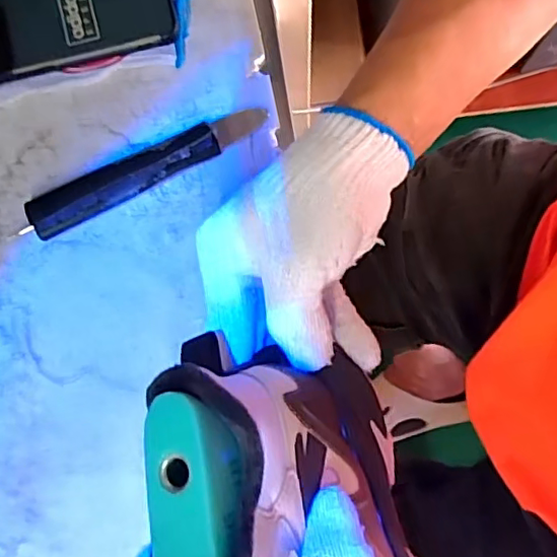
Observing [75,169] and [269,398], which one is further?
[75,169]

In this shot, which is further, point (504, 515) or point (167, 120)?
point (504, 515)

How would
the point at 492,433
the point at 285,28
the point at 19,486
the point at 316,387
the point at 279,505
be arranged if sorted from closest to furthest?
the point at 279,505 < the point at 316,387 < the point at 19,486 < the point at 492,433 < the point at 285,28

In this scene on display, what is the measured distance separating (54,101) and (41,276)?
0.122 m

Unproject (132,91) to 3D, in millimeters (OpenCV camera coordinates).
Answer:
(-102, -131, 411)

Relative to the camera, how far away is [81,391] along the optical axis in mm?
377

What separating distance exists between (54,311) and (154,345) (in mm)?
67

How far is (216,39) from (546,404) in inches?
13.72

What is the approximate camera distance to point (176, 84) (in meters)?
0.411

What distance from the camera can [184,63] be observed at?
410 millimetres

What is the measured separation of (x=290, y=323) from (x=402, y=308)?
1.113 feet

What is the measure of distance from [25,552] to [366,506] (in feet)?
0.679

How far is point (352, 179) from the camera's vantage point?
29.5 cm

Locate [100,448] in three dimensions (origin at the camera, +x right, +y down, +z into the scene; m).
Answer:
(-0.106, 0.102, 0.371)

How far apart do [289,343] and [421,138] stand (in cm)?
13.6

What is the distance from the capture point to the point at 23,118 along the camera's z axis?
1.345ft

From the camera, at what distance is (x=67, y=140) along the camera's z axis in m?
0.410

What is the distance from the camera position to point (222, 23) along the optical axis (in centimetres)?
42.4

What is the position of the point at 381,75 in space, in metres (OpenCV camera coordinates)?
(0.055, -0.108, 0.304)

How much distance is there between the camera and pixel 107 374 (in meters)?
0.380

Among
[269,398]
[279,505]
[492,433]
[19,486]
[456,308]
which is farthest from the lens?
[456,308]

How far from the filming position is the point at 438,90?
1.047ft

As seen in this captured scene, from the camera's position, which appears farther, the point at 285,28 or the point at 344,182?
the point at 285,28
